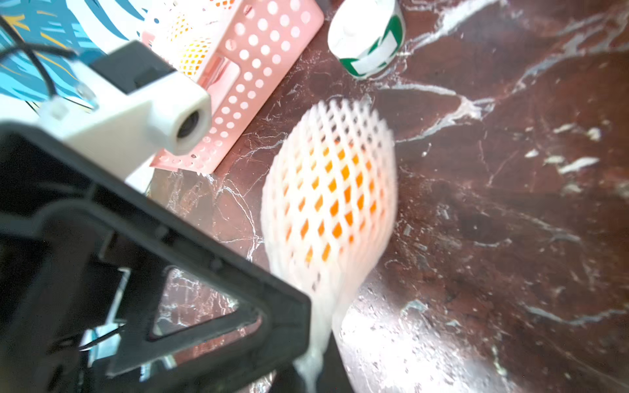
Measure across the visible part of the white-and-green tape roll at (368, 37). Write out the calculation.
Actual span ≈ 5.8 cm
Opposite edges: (327, 39), (404, 39)
Span in pixels = 404 − 327 = 77 px
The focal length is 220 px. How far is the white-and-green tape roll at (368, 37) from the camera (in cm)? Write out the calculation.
Depth = focal length × actual span / span in pixels = 220 × 5.8 / 77 = 16.6 cm
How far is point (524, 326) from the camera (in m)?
0.11
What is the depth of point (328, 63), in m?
0.21
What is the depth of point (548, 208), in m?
0.11
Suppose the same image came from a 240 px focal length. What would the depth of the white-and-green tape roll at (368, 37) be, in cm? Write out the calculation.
Depth = focal length × actual span / span in pixels = 240 × 5.8 / 77 = 18.1 cm
